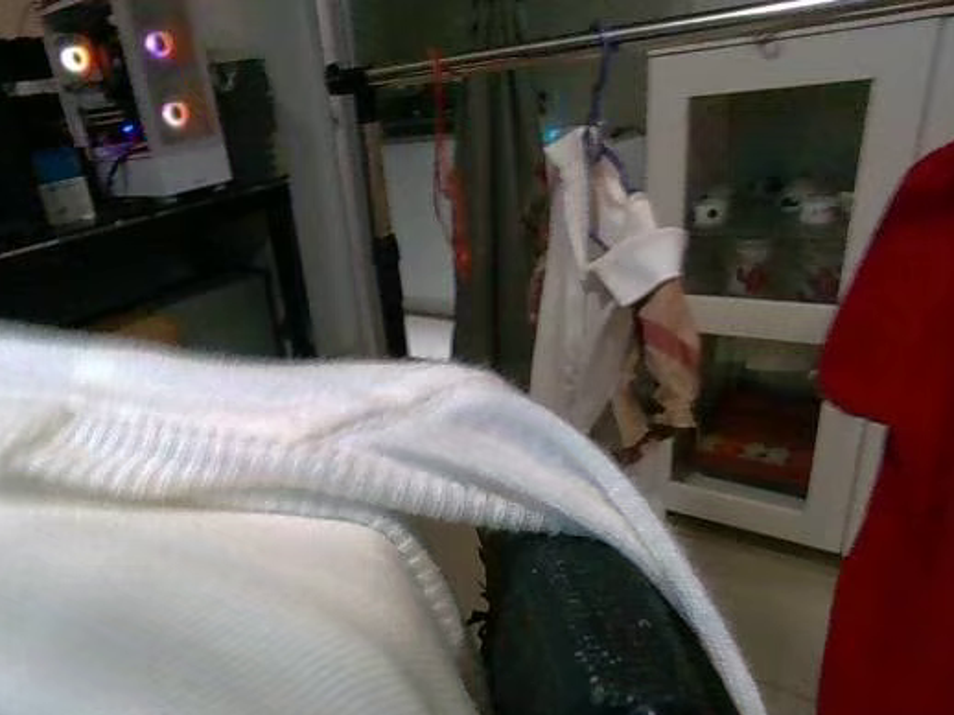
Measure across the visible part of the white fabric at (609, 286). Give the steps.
Real size ≈ 21.6 cm
Edges: (600, 413), (617, 174)
Apparent size = sqrt((617 - 600)^2 + (413 - 174)^2) = 240 px
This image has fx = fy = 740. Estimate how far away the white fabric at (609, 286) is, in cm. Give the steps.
Distance = focal length * real size / apparent size = 740 * 21.6 / 240 = 66.6 cm
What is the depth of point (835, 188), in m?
1.041
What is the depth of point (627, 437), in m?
0.626
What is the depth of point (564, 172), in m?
0.677
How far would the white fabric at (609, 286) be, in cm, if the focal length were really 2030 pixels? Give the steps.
Distance = focal length * real size / apparent size = 2030 * 21.6 / 240 = 182.7 cm
